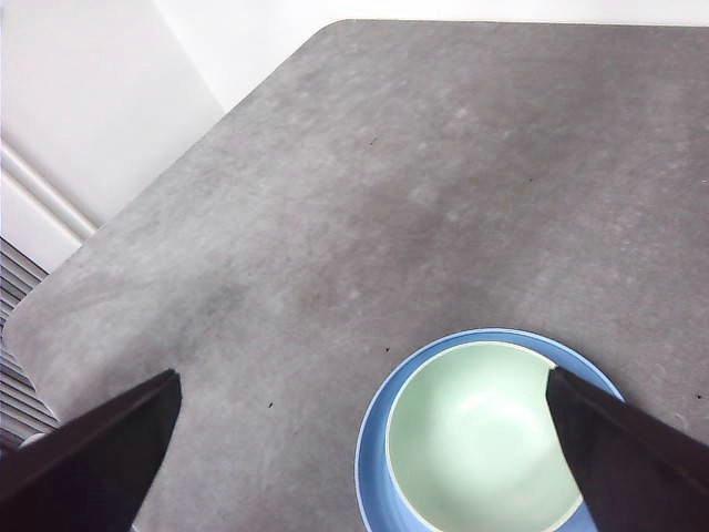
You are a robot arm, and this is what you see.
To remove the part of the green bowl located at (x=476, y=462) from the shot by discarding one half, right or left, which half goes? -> Right
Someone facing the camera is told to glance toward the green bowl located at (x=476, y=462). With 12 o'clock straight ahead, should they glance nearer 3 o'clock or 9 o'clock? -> 9 o'clock
